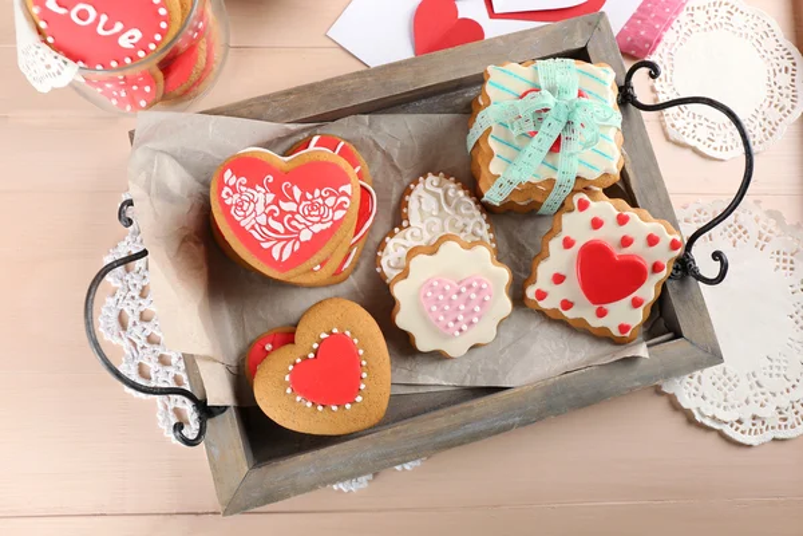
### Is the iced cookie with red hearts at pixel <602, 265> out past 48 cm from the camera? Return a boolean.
True

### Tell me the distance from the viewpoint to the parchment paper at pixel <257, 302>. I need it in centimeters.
63

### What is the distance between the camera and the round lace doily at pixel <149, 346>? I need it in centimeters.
64

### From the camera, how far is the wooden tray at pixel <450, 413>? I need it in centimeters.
60

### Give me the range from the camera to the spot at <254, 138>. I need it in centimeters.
62

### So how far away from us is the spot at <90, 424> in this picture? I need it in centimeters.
65

